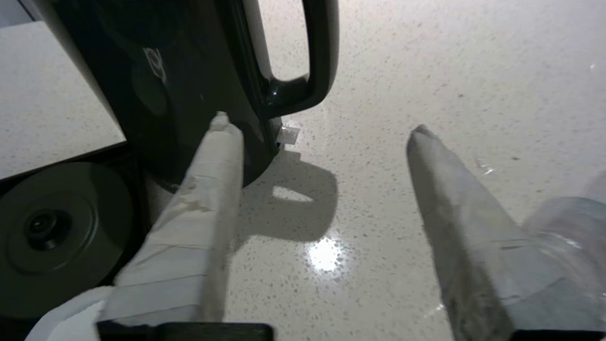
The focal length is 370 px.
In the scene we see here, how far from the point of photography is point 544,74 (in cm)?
40.1

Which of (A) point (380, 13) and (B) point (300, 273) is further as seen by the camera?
(A) point (380, 13)

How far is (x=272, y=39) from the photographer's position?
0.458 meters

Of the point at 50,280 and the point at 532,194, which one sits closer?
the point at 50,280

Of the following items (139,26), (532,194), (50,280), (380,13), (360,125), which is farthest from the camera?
(380,13)

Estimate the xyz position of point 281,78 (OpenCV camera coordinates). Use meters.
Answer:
(-0.024, -0.104, 0.420)

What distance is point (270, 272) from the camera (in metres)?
0.301

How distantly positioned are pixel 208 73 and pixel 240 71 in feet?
0.080

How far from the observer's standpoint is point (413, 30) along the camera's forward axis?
451 millimetres

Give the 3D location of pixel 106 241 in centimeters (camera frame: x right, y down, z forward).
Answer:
(-15.8, 5.7, 29.5)

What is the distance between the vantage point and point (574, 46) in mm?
421

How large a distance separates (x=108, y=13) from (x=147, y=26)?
0.020 metres

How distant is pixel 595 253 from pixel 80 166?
440 millimetres

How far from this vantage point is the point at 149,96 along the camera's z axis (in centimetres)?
23.6

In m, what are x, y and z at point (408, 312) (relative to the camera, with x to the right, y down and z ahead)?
(0.078, 0.106, 0.280)

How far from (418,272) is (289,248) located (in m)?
0.105

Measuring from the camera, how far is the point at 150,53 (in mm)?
210

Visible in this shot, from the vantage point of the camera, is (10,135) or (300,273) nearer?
(300,273)

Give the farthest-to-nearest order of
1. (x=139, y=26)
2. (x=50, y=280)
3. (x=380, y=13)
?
1. (x=380, y=13)
2. (x=50, y=280)
3. (x=139, y=26)

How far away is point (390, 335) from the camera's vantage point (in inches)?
10.72

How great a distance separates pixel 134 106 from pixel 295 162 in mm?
158

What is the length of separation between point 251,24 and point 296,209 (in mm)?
160

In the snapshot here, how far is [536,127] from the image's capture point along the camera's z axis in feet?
1.196
